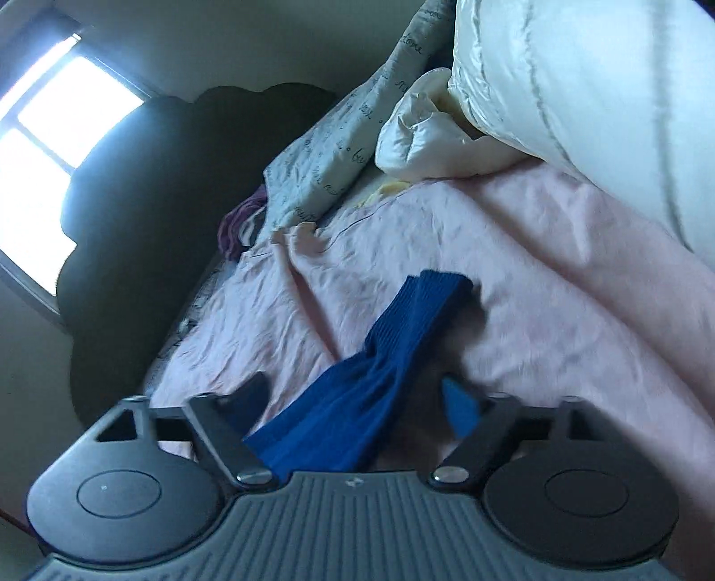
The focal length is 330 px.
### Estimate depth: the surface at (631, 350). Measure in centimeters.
7.0 centimeters

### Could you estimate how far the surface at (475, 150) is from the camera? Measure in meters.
0.187 meters

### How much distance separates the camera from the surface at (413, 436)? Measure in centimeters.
12.1 centimeters

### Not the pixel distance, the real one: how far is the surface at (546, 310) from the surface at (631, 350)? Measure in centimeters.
3.5 centimeters

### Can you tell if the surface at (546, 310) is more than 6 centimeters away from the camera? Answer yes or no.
yes

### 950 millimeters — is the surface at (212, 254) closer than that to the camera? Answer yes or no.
no

